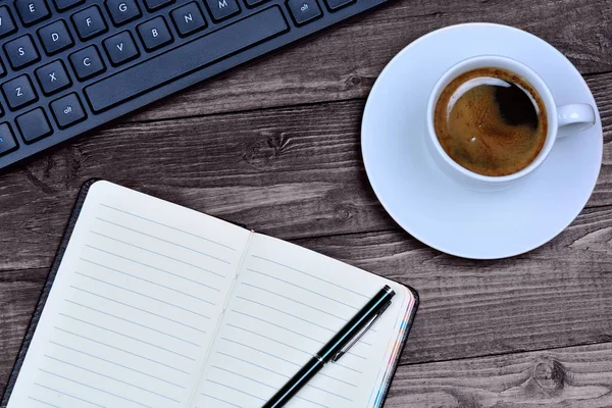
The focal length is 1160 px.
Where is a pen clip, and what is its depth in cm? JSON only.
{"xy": [360, 334], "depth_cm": 59.0}
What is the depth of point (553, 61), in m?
0.598
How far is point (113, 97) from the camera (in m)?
0.588
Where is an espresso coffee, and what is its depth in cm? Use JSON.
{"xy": [491, 121], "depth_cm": 57.8}
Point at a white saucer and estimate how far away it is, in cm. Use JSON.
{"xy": [451, 199], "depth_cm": 59.0}
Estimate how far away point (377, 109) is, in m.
0.597
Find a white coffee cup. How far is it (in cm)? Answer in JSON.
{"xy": [554, 112], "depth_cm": 56.0}
